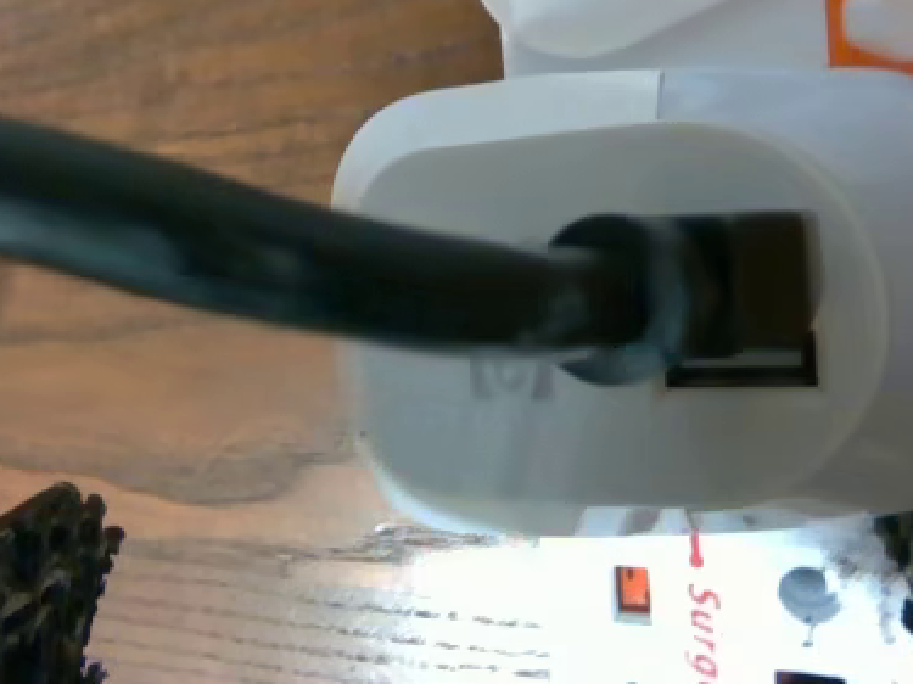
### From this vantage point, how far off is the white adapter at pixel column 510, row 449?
Around 8cm.

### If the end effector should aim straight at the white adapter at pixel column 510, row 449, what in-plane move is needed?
Approximately 1cm to the right and 2cm up.

